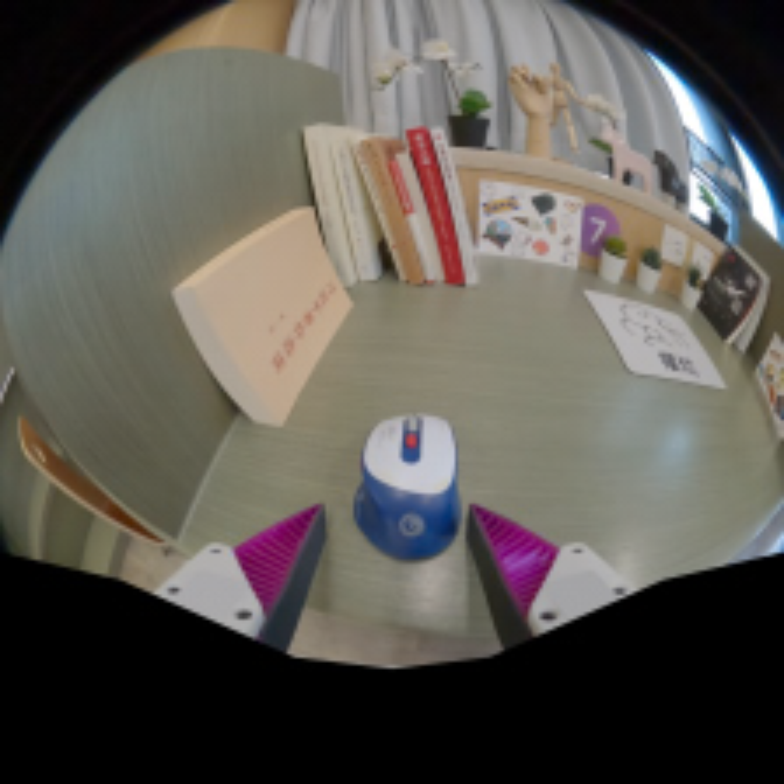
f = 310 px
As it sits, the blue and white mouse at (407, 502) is 4.2 cm tall.
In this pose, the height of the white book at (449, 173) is 22.7 cm.
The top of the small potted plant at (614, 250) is 8.3 cm above the work surface.
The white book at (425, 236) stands 19.3 cm high.
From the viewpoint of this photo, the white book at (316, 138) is 28.8 cm away.
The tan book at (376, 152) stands 21.6 cm high.
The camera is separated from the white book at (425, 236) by 38.8 cm.
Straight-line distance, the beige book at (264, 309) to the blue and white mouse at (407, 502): 20.2 cm.
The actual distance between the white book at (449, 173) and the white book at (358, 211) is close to 14.0 cm.
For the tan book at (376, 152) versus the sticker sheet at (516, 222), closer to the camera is the tan book.
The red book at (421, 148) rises 22.7 cm from the work surface.
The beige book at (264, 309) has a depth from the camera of 25.1 cm.
